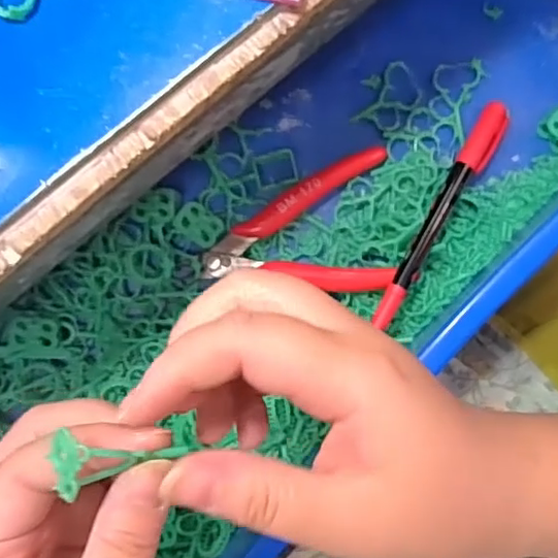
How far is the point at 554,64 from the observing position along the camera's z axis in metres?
0.34

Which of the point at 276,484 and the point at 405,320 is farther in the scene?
the point at 405,320

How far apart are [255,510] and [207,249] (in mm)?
196

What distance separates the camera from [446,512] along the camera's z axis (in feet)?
0.54

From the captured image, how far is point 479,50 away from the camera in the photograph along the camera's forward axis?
1.101 feet

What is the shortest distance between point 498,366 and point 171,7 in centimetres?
26.5

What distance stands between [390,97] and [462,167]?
0.186 feet

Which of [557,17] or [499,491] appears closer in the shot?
[499,491]

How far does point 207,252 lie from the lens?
0.34 m

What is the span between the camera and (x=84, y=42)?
21.8 centimetres

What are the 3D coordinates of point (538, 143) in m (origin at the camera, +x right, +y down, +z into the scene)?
(0.145, -0.074, 0.336)

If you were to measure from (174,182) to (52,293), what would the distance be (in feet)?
0.29

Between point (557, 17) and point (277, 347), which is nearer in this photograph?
point (277, 347)

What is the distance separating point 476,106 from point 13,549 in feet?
0.99

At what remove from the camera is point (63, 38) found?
0.719 ft

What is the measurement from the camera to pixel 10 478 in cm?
17.3

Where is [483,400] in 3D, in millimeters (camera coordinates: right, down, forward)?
(120, 72, 342)

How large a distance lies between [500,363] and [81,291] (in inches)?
9.64

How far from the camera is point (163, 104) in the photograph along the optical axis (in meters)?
0.22

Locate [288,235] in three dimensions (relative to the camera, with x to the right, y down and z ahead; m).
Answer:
(0.007, -0.023, 0.345)

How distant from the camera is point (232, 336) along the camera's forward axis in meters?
0.16
